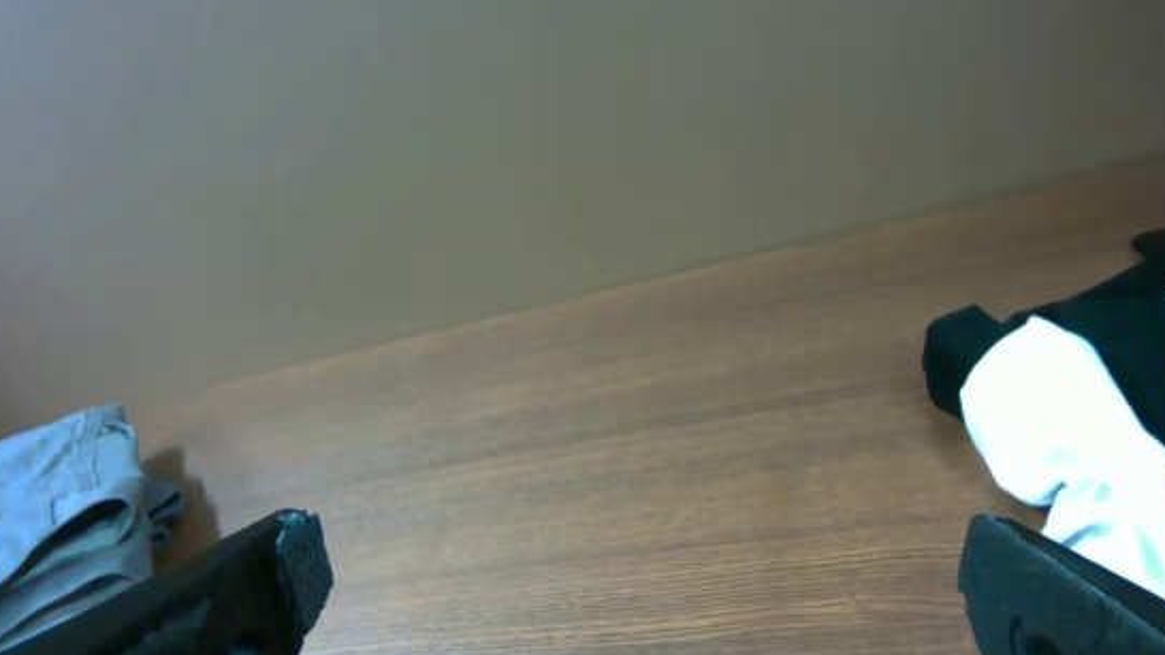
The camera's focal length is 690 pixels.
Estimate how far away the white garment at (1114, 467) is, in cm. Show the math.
True span ≈ 5.3 cm
Opposite edges: (1048, 517), (1154, 438)
Span in pixels = √((1154 − 1048)² + (517 − 438)²) = 132 px
Depth = focal length × true span / span in pixels = 690 × 5.3 / 132 = 27.7 cm
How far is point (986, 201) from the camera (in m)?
0.569
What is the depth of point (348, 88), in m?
0.586
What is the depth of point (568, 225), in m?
0.630
